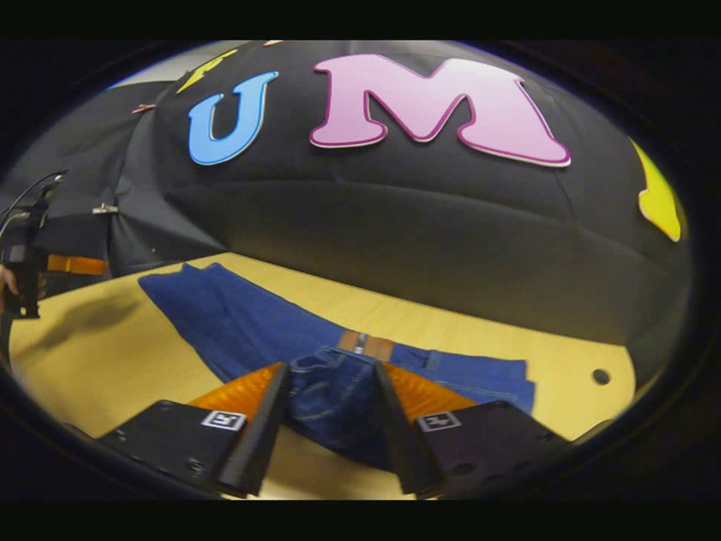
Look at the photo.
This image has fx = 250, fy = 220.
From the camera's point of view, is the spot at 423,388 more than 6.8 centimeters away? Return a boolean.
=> true
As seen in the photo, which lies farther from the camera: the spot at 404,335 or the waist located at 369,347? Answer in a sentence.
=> The spot at 404,335 lies farther out.
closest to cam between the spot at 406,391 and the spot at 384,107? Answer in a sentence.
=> The spot at 406,391 is in front.
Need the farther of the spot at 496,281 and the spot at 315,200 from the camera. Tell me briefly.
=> The spot at 315,200.
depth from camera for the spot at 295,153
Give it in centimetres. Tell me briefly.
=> About 34.4 centimeters.
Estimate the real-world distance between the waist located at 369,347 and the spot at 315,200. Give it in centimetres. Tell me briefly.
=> Best guess: 27.5 centimeters.
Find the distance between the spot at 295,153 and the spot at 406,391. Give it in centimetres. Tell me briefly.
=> 39.9 centimeters
